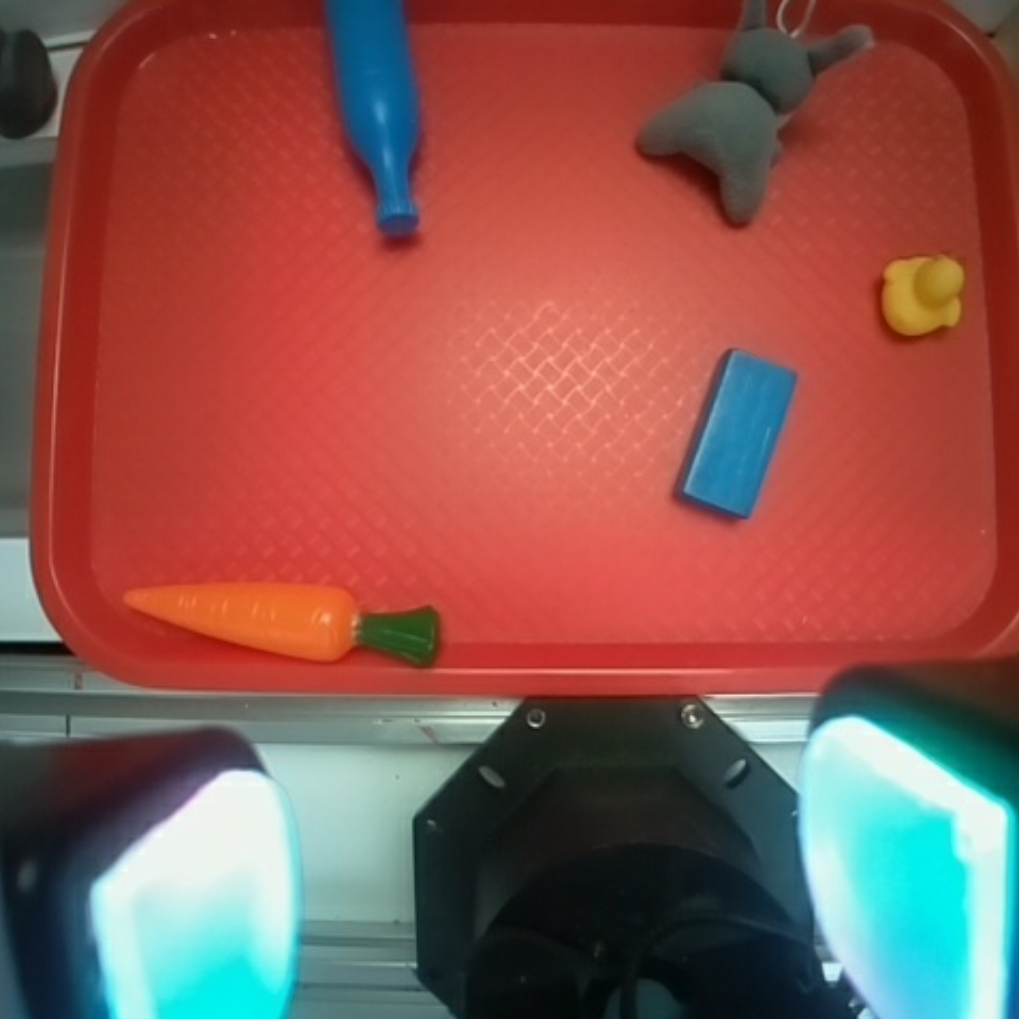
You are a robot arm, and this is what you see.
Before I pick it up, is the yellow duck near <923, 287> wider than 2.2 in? No
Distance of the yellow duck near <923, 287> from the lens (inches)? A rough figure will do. Roughly 11 in
